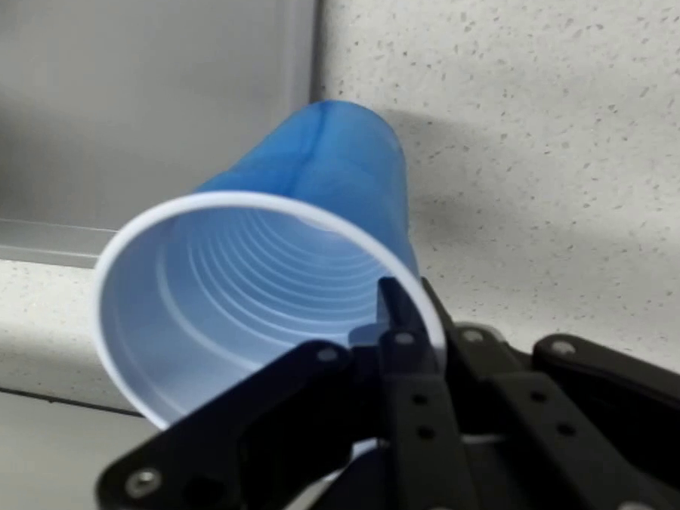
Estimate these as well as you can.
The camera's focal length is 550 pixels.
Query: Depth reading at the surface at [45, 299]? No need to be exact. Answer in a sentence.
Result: I'd estimate 37 centimeters.
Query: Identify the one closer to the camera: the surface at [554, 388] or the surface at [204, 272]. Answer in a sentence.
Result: That would be the surface at [554, 388].
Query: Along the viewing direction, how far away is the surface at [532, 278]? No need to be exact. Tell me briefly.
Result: Maybe 34 centimeters.
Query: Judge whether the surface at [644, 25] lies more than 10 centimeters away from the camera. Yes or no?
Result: Yes
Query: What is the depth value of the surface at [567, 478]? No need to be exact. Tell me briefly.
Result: About 8 centimeters.
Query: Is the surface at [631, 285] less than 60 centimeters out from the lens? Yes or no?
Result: Yes
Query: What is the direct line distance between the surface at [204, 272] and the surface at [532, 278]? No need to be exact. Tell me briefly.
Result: Around 22 centimeters.
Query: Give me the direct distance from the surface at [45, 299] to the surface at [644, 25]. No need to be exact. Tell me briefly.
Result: Best guess: 38 centimeters.
